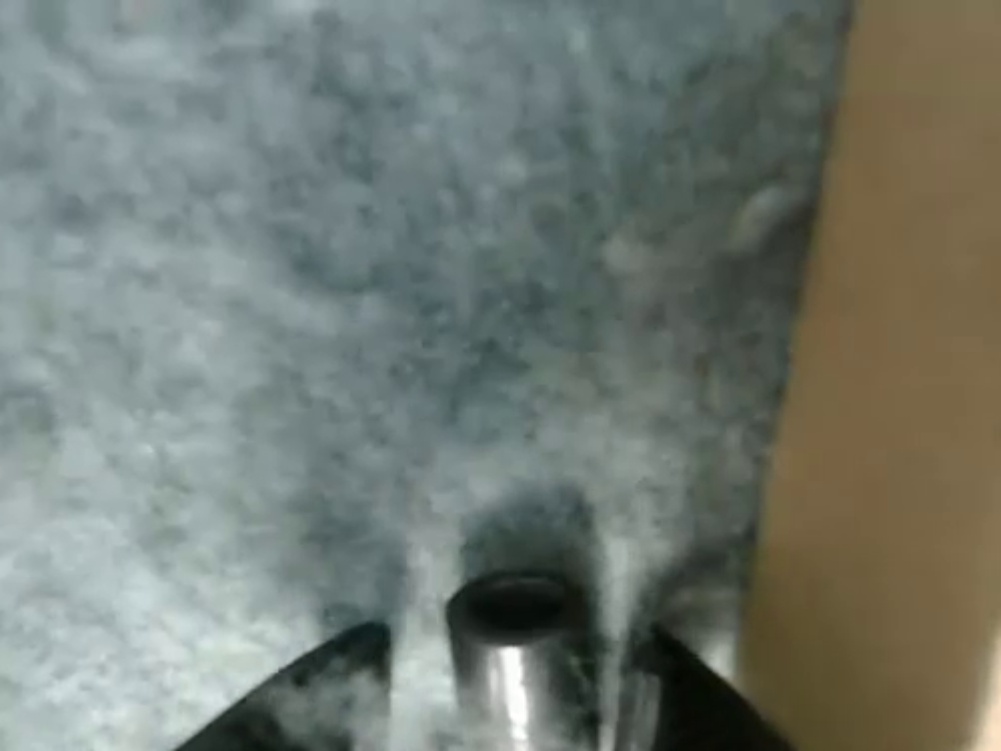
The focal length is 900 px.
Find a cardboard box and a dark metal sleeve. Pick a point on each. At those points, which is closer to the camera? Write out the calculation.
Cardboard box: at (911, 649), depth ≈ 7.7 cm
Dark metal sleeve: at (521, 629), depth ≈ 10.3 cm
Comparison: 7.7 < 10.3
Closer to the camera: cardboard box
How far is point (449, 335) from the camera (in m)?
0.095
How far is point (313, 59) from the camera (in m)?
0.085
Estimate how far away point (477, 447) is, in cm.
10.0
